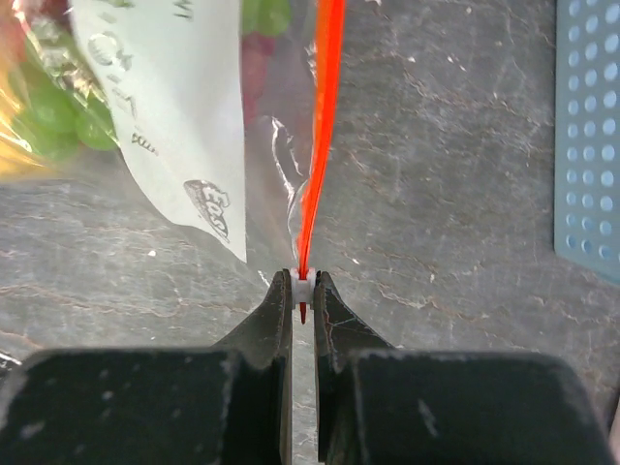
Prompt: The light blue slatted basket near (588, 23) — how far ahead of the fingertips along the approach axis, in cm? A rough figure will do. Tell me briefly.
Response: That'd be 15 cm.

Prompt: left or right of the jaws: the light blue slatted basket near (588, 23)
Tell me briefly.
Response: The answer is right.

